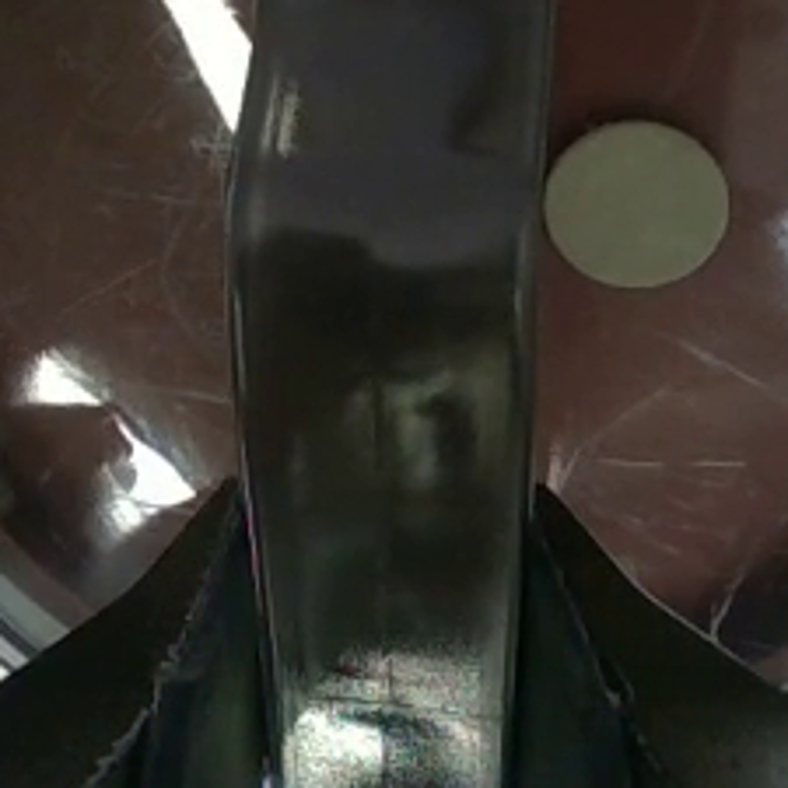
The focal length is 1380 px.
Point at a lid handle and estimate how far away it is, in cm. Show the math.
Pixel: (397, 96)
Edges: (237, 363), (530, 378)
Span in the image = √((530 - 237)² + (378 - 363)²) = 293 px
Actual span ≈ 2.3 cm
Distance = focal length · actual span / span in the image = 1380 · 2.3 / 293 = 10.8 cm
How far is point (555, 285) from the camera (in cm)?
14.8
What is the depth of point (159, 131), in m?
0.140
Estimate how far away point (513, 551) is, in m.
0.113
